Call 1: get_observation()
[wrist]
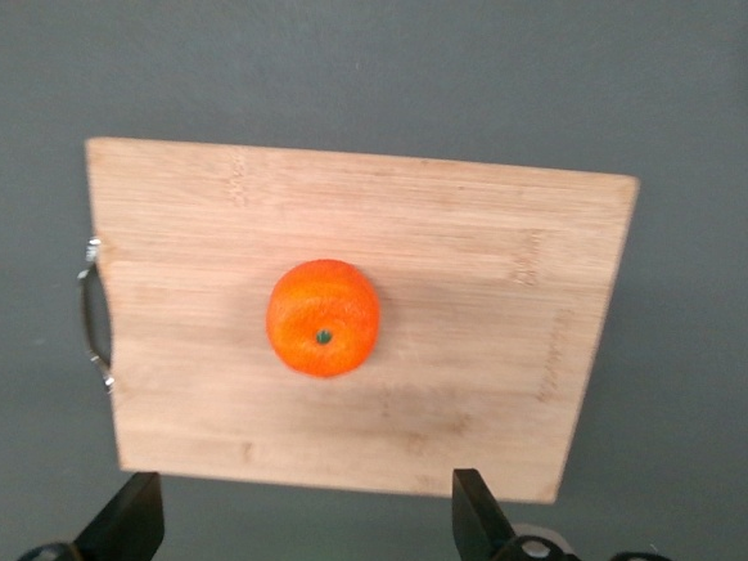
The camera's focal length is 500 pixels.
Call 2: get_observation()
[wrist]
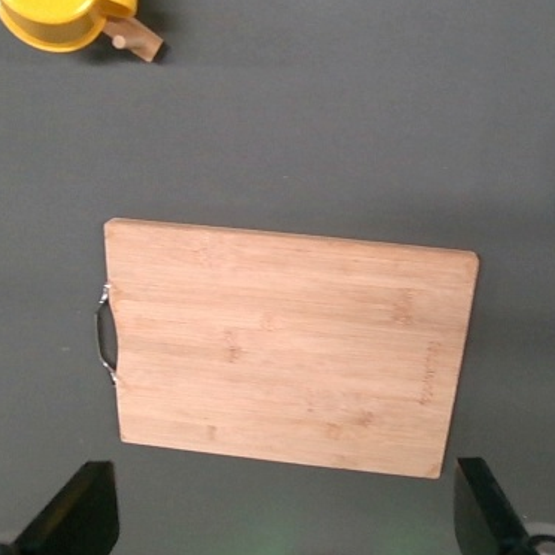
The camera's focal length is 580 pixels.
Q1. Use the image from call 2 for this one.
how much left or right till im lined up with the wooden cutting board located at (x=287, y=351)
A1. Left 0.025 meters

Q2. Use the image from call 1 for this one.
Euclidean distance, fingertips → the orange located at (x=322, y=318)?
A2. 0.123 meters

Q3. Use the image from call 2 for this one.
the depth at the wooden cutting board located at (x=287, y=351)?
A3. 0.543 meters

